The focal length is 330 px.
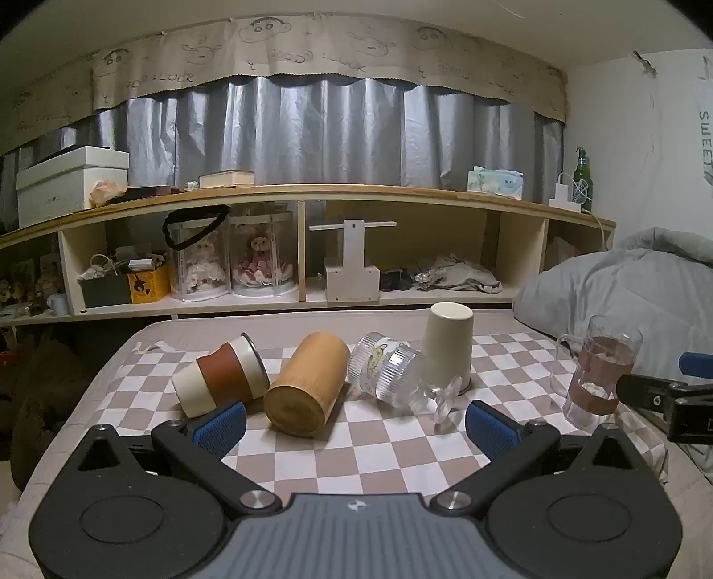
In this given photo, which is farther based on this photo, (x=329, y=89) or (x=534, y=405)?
(x=329, y=89)

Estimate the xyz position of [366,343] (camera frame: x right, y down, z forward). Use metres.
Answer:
(0.013, 0.021, 0.389)

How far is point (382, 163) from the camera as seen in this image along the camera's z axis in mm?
975

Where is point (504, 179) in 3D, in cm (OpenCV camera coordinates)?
(44.8, -43.6, 86.0)

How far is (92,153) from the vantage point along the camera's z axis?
574mm

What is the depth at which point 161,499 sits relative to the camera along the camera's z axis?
2.06 inches

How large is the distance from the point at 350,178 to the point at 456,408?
2.777 ft

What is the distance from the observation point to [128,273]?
0.75m

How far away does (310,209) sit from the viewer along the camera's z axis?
3.188 ft

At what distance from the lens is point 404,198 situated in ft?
2.43

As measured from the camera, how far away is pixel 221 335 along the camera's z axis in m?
0.65

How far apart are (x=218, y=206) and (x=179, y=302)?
0.884ft

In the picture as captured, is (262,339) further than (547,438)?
Yes

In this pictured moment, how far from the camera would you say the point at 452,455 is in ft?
1.02

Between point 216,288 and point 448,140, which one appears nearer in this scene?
point 216,288

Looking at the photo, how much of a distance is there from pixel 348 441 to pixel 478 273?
75.1 cm

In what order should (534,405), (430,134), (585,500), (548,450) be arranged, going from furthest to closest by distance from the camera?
1. (430,134)
2. (534,405)
3. (548,450)
4. (585,500)

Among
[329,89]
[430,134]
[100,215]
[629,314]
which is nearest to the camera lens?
[629,314]

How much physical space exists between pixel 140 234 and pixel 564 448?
1.16 metres

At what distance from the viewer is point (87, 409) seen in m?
0.40

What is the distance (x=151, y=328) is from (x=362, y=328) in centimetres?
50.4

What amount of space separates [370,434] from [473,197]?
2.192ft

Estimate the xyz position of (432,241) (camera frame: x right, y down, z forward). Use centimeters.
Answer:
(25.0, -27.0, 103.8)
